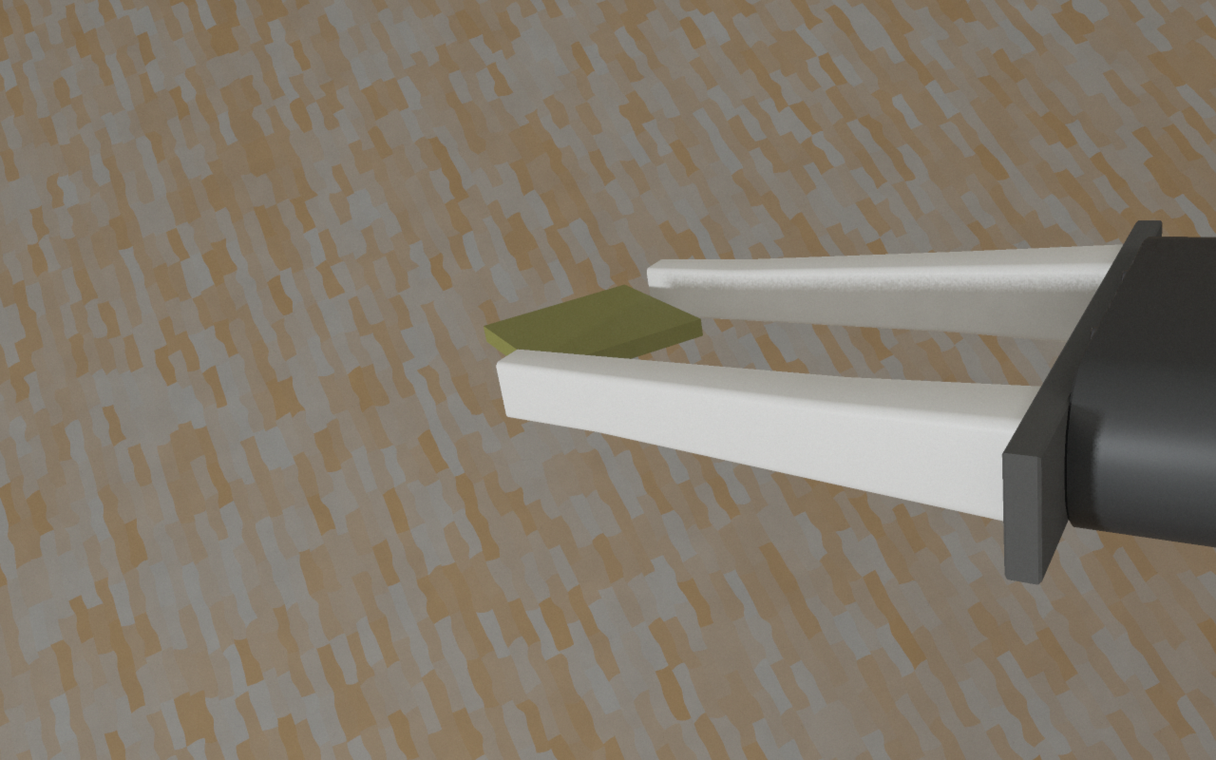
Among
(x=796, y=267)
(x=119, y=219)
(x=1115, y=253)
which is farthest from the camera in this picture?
(x=119, y=219)

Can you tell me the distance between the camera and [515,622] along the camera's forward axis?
1.312 m

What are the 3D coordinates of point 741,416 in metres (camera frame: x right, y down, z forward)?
(0.027, 0.007, 0.220)

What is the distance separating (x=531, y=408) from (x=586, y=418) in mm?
17

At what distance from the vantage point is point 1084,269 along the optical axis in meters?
0.253

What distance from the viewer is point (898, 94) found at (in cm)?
153.1

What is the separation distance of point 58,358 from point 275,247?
1.101 feet

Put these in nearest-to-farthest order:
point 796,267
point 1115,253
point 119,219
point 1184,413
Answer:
point 1184,413 → point 1115,253 → point 796,267 → point 119,219

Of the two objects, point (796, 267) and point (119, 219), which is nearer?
point (796, 267)

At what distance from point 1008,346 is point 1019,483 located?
1284 millimetres

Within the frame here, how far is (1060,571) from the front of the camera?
1.268m

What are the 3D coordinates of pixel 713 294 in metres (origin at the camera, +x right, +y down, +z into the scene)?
(0.030, -0.024, 0.306)

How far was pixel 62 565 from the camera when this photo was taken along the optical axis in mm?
1399

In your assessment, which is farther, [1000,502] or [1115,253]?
[1115,253]

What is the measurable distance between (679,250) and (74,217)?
89.8 centimetres

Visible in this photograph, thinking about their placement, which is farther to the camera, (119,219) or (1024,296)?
(119,219)

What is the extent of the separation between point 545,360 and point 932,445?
97mm

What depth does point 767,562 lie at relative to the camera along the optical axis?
1.307m

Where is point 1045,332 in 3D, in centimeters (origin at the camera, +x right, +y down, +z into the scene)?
(10.6, -1.1, 26.3)

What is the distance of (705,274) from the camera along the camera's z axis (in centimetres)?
30.5

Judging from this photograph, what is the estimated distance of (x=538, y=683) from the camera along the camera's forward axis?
4.207ft

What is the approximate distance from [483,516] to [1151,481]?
1.222 metres

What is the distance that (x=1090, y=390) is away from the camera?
184 millimetres
